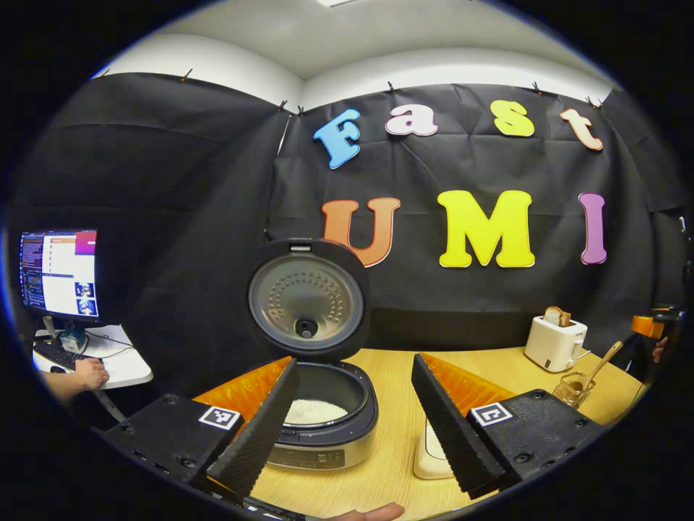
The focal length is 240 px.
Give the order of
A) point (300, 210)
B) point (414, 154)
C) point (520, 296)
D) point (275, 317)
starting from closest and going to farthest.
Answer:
point (275, 317) < point (520, 296) < point (414, 154) < point (300, 210)

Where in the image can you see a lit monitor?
(60, 275)

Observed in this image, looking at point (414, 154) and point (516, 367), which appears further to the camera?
point (414, 154)

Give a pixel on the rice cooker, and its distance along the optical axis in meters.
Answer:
(323, 424), 0.208 meters

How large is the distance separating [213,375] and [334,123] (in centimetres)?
141.9

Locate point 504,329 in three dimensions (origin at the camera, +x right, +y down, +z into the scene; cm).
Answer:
(54.7, 27.5, 63.1)

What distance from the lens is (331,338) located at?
394 millimetres

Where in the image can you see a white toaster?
(554, 342)

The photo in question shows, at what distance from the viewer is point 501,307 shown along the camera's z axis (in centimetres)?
62.8

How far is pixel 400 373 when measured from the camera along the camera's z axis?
1.910ft

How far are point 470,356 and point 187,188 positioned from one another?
4.155 ft

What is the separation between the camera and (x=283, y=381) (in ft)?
0.354

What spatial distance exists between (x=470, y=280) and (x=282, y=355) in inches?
24.40

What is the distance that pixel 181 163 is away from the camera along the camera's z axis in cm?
65.8

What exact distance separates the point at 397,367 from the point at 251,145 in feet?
3.920

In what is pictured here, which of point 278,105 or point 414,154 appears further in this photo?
point 278,105

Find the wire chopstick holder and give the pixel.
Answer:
[570,394]

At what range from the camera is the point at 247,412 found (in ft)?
0.239

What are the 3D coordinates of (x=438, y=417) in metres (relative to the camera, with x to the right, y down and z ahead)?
(0.043, 0.086, 0.079)

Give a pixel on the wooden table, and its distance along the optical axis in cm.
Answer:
(395, 376), 56.0 cm

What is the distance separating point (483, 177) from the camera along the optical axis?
2.096 ft

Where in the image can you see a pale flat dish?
(431, 453)

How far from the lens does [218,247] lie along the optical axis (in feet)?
2.716
